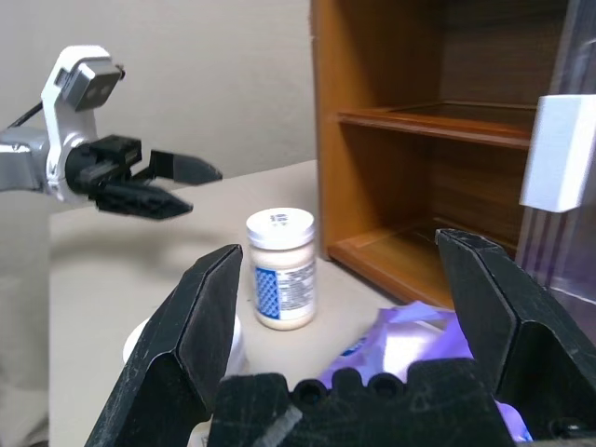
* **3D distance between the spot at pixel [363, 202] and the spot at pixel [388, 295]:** 113 mm
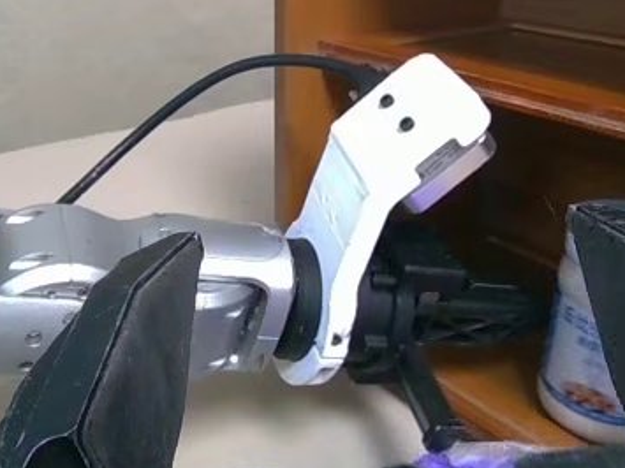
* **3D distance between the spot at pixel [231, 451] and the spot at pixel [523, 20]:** 300 mm
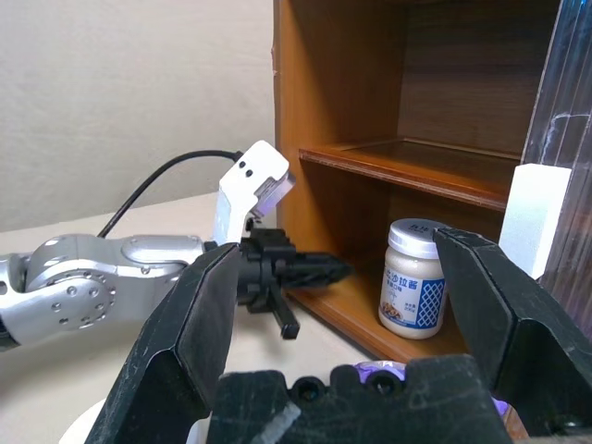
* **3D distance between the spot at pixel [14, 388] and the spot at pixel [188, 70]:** 828 mm
